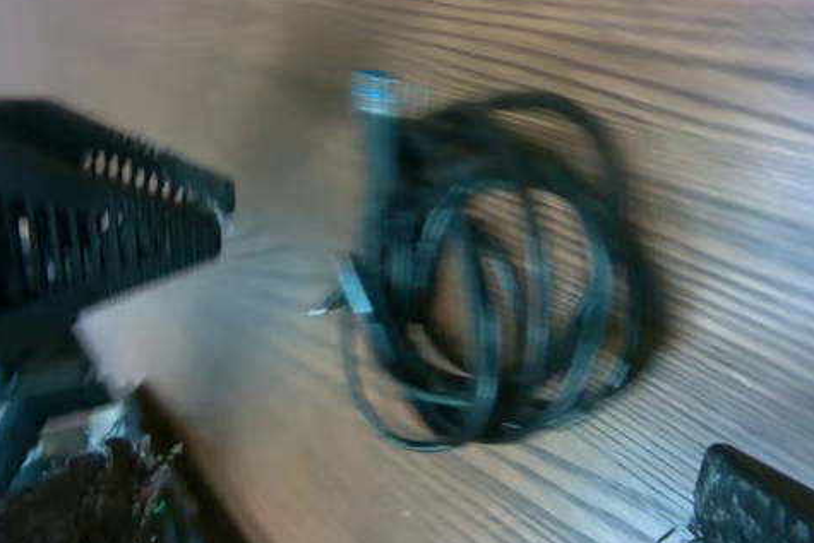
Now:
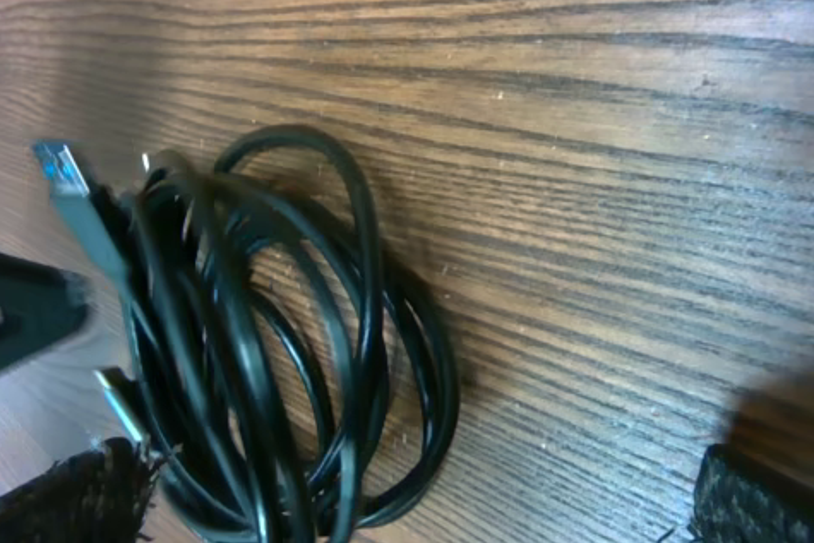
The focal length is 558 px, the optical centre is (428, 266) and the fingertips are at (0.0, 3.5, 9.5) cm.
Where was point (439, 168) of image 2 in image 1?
[694, 140]
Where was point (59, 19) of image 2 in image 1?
out of view
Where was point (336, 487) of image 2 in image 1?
[566, 380]
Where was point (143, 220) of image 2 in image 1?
[428, 145]
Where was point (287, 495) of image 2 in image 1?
[528, 374]
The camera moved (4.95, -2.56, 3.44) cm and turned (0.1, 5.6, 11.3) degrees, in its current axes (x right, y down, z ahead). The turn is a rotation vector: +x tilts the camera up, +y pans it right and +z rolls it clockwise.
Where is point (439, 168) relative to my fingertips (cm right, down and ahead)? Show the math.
Match in image 1: (694, 140)
Lens distortion: small
Without the rotation = (694, 140) rotated by (-0.1, -5.6, -11.3) degrees = (602, 103)
Shift in x = 602 - 439 = 163 px
Pixels from centre = 602 - 428 = 174 px
Depth = (focal length * move right - pixels from centre * move ahead) / shift = (558 * 4.95 - 174 * 3.44) / 163 = (2762.1 - 598.56) / 163 = 2163.54 / 163 = 13.3 cm
Right of the camera = (x - centre x) * depth / focal length = (439 - 428) * 13.3 / 558 = 0.3 cm
Down from the camera = (y - centre y) * depth / focal length = (168 - 266) * 13.3 / 558 = -2.3 cm
Offset = (right, down, depth) - fingertips = (0.3, -2.3, 13.3) - (0.0, 3.5, 9.5) = (0.3, -5.8, 3.8) cm
Between the fingers? no
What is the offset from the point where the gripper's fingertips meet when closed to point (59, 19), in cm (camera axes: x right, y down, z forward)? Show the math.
Match in image 1: out of view, so can't triangulate
Depth: about 23.9 cm
Right of the camera: about -16.0 cm
Down from the camera: about -10.7 cm
Offset = (right, down, depth) - fingertips = (-16.0, -10.7, 23.9) - (0.0, 3.5, 9.5) = (-16.0, -14.2, 14.4) cm
Between the fingers? no
